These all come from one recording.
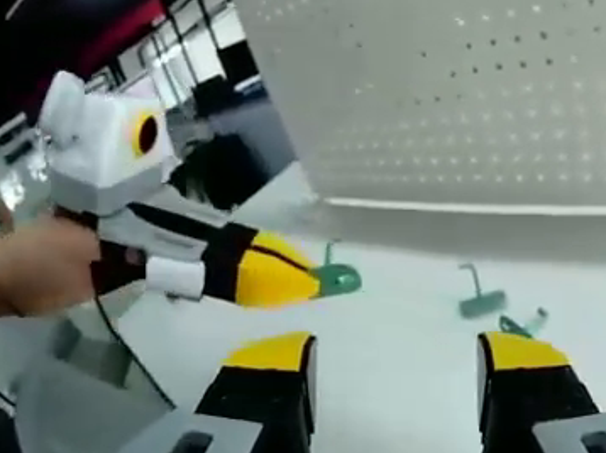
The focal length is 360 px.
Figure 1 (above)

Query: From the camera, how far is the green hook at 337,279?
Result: 21.1 cm.
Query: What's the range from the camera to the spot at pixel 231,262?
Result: 19.2 cm.
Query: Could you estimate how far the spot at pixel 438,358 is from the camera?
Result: 27.7 cm.
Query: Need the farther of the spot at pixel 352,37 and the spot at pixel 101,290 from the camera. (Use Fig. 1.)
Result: The spot at pixel 352,37.
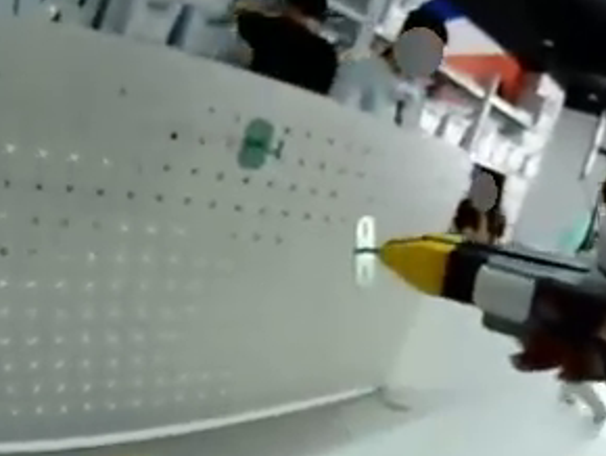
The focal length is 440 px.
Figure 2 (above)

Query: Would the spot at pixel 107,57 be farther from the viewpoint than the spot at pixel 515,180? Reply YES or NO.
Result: NO.
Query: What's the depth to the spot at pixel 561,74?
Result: 422.3 cm.
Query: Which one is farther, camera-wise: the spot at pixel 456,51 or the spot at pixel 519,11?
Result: The spot at pixel 456,51.
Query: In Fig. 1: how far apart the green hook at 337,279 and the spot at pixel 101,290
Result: 16.6 cm.
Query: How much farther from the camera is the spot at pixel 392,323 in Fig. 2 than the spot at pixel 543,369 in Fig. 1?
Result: 52.9 cm.
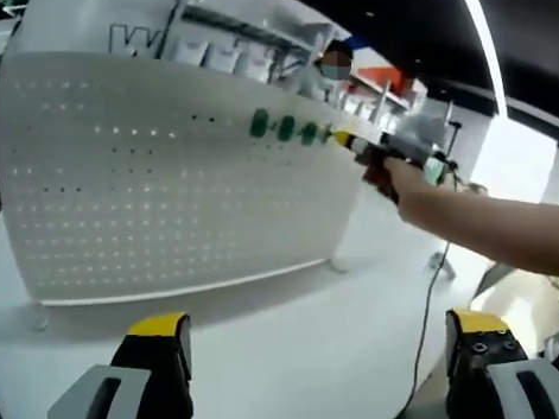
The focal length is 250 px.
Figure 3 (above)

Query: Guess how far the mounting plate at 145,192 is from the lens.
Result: 31.4 cm.
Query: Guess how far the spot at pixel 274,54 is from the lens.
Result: 266.7 cm.
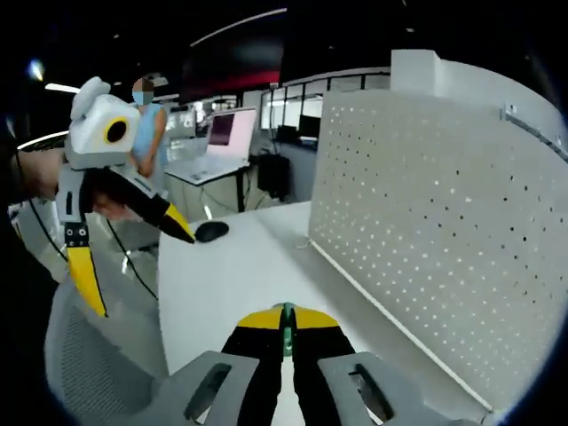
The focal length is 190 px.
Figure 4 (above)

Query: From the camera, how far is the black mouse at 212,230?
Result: 48.0 cm.
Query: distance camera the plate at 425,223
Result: 21.5 cm.
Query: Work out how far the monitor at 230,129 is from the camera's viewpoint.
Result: 75.7 cm.
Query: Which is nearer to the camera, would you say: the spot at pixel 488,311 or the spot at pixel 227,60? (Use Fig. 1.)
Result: The spot at pixel 488,311.
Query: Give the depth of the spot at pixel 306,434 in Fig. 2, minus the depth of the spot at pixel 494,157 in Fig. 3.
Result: -316.1 cm.
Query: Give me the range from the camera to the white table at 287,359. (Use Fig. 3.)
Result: 35.6 cm.
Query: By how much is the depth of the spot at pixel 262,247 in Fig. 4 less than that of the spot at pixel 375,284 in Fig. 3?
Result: 13.8 cm.
